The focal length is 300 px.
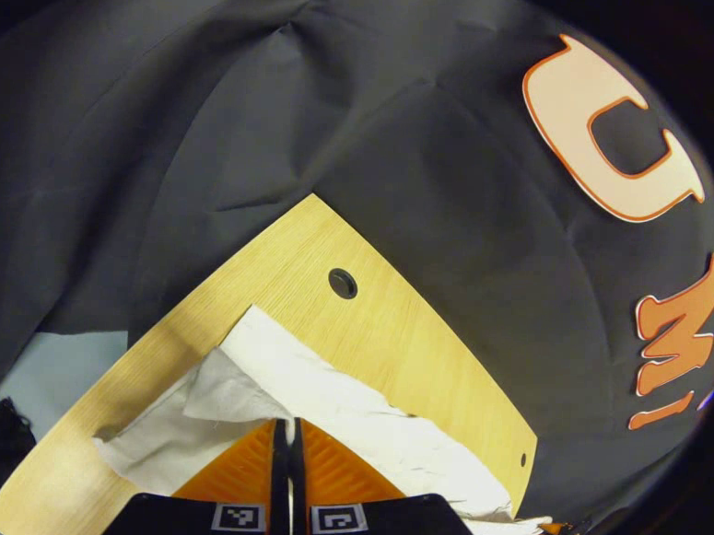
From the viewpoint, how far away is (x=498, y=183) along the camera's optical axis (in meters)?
0.385

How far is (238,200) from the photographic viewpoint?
407 millimetres

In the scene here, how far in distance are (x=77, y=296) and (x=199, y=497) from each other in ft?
2.393

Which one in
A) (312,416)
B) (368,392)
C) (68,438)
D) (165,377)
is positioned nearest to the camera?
(68,438)

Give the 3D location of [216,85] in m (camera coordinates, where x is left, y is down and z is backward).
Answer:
(0.158, -0.279, -0.278)

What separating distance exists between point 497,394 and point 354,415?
20.54 inches

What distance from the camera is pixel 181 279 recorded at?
1.571 feet

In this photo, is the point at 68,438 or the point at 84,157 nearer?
the point at 68,438

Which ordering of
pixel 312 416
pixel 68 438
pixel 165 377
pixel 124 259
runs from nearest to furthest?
pixel 68 438, pixel 165 377, pixel 312 416, pixel 124 259

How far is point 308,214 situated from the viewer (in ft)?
1.641

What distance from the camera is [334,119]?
0.366 metres

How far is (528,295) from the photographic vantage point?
1.567 ft

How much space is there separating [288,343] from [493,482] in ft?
2.086

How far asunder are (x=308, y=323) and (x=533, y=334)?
47.4cm

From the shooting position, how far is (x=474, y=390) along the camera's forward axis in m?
0.571

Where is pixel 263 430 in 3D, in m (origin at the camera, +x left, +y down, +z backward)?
(0.038, 0.082, -0.105)

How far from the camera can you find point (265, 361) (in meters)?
0.290

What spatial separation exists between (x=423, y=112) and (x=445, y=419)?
565mm

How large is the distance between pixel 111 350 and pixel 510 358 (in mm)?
1133

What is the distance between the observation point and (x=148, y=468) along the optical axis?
0.409 ft

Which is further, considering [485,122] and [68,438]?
[485,122]

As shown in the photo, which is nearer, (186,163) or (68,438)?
(68,438)

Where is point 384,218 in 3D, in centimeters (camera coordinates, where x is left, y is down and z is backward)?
(-5.2, -10.0, -52.0)
